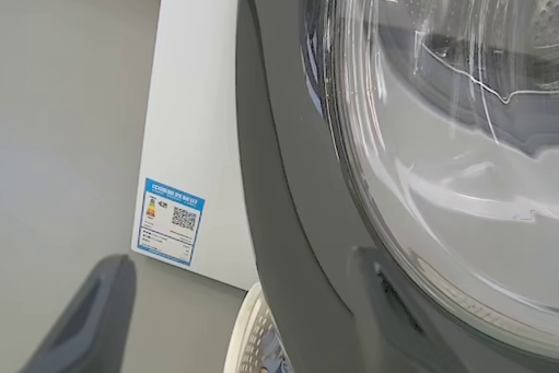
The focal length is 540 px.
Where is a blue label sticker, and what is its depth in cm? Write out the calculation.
Position in the image: (173, 208)
Endpoints: (141, 216), (197, 228)
Span in the image = √((197 − 141)² + (228 − 216)²) = 57 px
True span ≈ 6.1 cm
Depth = focal length × true span ÷ span in the image = 540 × 6.1 ÷ 57 = 57.8 cm
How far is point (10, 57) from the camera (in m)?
0.873
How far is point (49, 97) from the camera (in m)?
0.814
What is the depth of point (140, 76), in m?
0.921
